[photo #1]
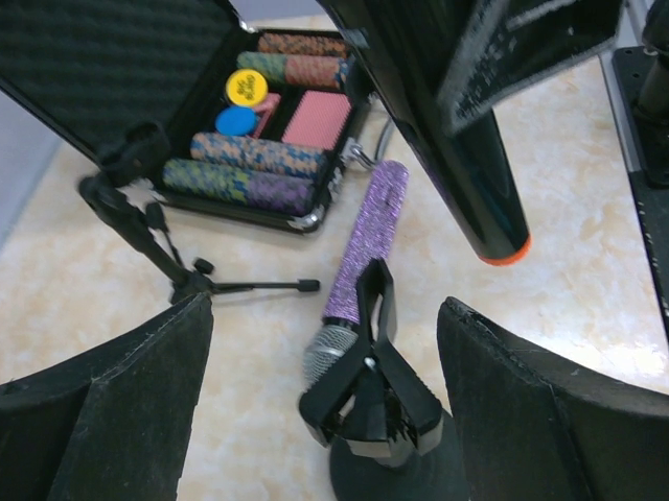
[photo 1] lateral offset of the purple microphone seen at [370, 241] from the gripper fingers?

right 47 millimeters

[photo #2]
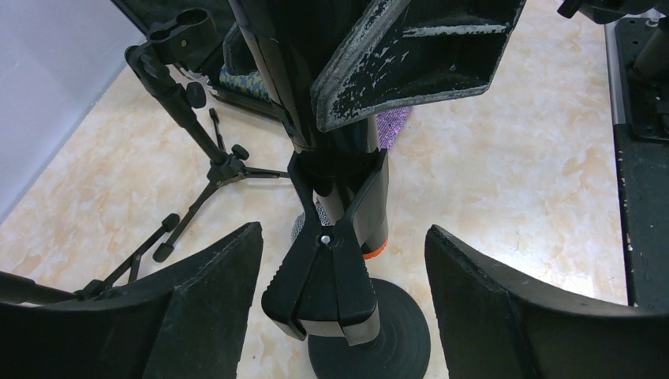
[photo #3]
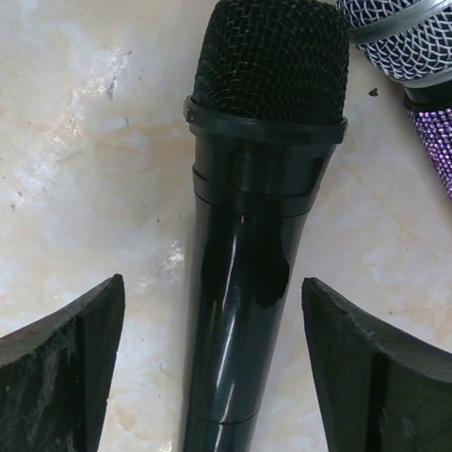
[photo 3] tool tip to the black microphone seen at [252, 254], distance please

around 33 millimeters

